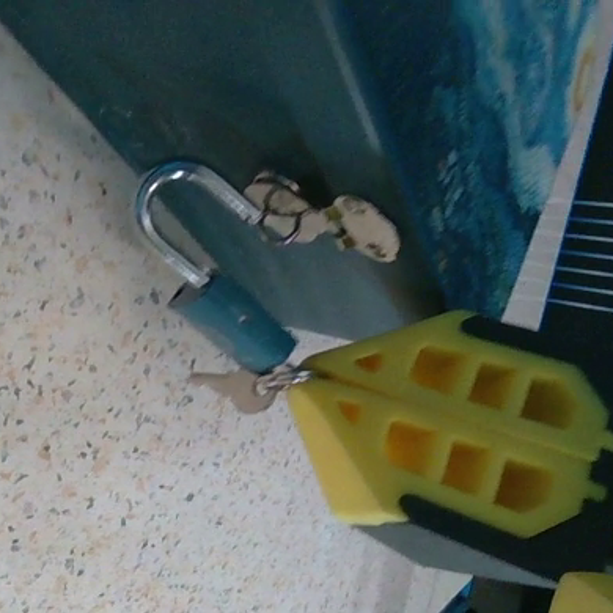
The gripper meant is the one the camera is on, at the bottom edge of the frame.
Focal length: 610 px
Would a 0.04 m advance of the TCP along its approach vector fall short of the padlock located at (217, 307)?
yes
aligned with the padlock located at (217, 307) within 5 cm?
yes
